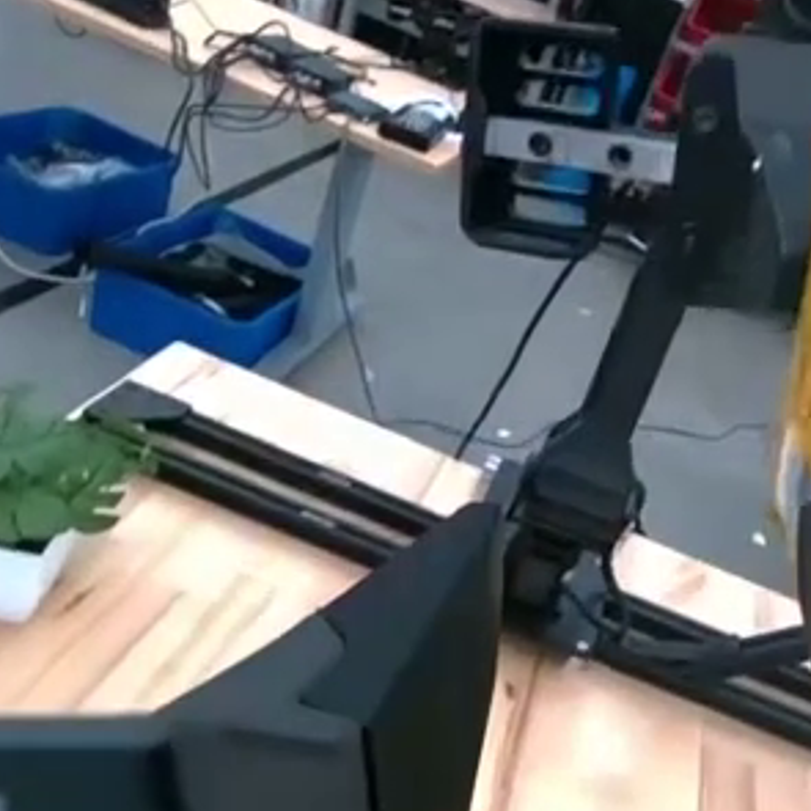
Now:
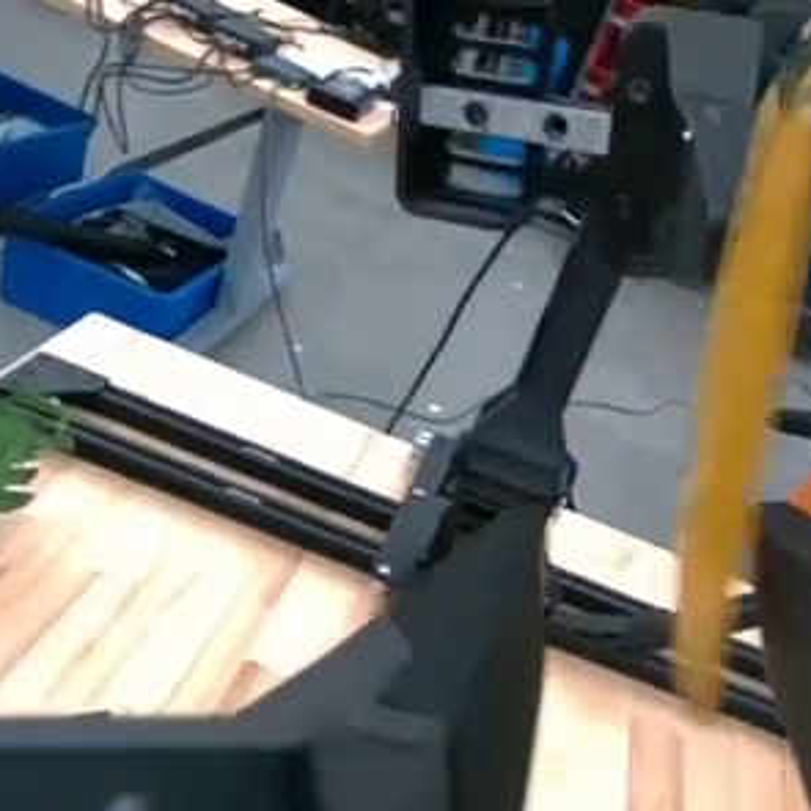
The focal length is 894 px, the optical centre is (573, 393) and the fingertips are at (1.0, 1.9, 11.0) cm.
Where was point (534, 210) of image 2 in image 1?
[601, 237]
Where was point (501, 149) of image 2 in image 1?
[565, 179]
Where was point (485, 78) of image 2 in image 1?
[550, 109]
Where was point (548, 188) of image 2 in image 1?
[613, 217]
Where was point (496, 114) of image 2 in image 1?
[560, 144]
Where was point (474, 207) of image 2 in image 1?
[539, 237]
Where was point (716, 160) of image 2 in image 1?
[786, 189]
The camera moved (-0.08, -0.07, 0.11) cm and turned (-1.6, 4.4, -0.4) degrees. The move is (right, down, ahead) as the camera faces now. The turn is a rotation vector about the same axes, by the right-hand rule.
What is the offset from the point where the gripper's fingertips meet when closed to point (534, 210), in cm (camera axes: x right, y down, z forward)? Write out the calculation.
Match in image 1: (601, 237)
Lens distortion: small
With the camera's turn undone = (601, 237) rotated by (1.6, -4.4, 0.4) degrees = (533, 211)
Parallax in x = 533 - 534 = -1 px, too small to triangulate
Estimated depth ~ 23.7 cm
Right of the camera = (x - centre x) * depth / focal length = (534 - 573) * 23.7 / 894 = -1.0 cm
Down from the camera = (y - centre y) * depth / focal length = (210 - 393) * 23.7 / 894 = -4.9 cm
Offset = (right, down, depth) - fingertips = (-1.0, -4.9, 23.7) - (1.0, 1.9, 11.0) = (-2.0, -6.8, 12.7) cm
Between the fingers? no
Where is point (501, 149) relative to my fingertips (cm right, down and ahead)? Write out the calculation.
Match in image 1: (565, 179)
Lens distortion: small
With the camera's turn undone = (565, 179) rotated by (1.6, -4.4, 0.4) degrees = (497, 151)
Parallax in x = 497 - 501 = -4 px, too small to triangulate
Estimated depth ~ 22.9 cm
Right of the camera = (x - centre x) * depth / focal length = (501 - 573) * 22.9 / 894 = -1.8 cm
Down from the camera = (y - centre y) * depth / focal length = (149 - 393) * 22.9 / 894 = -6.3 cm
Offset = (right, down, depth) - fingertips = (-1.8, -6.3, 22.9) - (1.0, 1.9, 11.0) = (-2.8, -8.2, 11.9) cm
Between the fingers? no
